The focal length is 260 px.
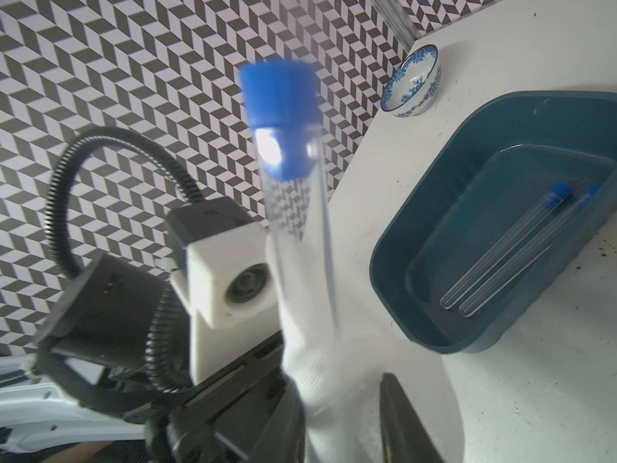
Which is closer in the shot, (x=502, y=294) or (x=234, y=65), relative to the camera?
(x=502, y=294)

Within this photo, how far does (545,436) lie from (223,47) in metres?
0.657

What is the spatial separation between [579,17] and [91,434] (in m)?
0.706

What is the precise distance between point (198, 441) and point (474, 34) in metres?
0.629

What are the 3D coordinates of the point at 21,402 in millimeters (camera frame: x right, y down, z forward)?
(-247, 137, 233)

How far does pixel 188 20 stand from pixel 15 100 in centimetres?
28.8

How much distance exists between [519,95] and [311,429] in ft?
1.091

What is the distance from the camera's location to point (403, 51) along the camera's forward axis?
0.629 m

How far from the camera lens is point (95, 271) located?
14.8 centimetres

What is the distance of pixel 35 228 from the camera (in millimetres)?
472

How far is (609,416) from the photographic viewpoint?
162mm

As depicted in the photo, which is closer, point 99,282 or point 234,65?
point 99,282

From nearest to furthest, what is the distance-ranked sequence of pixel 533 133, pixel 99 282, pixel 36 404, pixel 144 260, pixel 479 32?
pixel 99 282, pixel 36 404, pixel 533 133, pixel 479 32, pixel 144 260

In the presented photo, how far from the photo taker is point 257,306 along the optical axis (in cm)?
9.9

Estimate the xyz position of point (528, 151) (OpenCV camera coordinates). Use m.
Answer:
(0.249, -0.085, 0.282)

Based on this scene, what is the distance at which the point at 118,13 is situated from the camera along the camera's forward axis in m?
0.443

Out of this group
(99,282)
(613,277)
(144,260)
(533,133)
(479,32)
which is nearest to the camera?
(99,282)

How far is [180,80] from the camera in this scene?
493mm

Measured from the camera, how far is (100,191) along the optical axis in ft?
1.625

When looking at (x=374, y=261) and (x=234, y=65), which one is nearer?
(x=374, y=261)

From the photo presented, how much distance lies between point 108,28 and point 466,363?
0.666 meters

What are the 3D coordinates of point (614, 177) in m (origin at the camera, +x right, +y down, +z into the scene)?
(0.213, -0.036, 0.169)

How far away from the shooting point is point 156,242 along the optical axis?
550mm
